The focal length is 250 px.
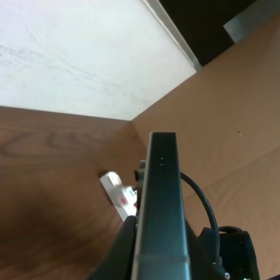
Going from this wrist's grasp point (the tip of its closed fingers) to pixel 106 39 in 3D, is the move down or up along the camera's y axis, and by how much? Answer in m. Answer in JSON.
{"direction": "up", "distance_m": 0.242}

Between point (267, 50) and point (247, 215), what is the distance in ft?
1.996

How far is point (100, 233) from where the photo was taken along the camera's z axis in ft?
1.908

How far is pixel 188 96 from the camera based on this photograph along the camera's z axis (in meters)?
1.005

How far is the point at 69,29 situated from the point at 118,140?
53.0 cm

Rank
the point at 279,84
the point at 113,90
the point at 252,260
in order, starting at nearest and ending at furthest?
the point at 252,260 → the point at 113,90 → the point at 279,84

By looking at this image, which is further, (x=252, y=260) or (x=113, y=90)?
(x=113, y=90)

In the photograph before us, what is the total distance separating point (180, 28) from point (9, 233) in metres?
0.655

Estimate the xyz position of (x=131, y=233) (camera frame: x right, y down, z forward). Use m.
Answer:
(-0.003, 0.028, 0.077)

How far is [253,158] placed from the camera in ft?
2.941

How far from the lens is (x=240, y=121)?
91.6 cm

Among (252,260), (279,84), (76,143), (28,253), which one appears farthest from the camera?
(279,84)

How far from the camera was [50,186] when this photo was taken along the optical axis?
540 mm

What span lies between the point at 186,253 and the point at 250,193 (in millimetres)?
947

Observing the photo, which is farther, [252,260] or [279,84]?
[279,84]

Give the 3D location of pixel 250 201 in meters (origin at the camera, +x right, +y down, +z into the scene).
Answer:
(0.410, 0.226, 0.906)

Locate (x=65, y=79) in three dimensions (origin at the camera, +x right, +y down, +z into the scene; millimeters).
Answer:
(-169, -137, 584)

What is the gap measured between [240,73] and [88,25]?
0.648 m

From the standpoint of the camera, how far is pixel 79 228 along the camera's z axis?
53.8cm

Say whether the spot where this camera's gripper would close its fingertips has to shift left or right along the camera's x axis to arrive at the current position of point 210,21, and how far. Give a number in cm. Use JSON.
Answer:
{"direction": "right", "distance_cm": 22.6}

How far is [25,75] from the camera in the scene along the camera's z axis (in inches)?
19.79

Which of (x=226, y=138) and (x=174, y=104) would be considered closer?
(x=226, y=138)

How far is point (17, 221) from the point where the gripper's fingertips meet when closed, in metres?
0.409

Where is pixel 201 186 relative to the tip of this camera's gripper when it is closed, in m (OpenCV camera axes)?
(0.240, 0.152, 0.891)

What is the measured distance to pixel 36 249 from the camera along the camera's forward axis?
1.416 feet

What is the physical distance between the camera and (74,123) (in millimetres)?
756

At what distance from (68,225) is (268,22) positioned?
920 mm
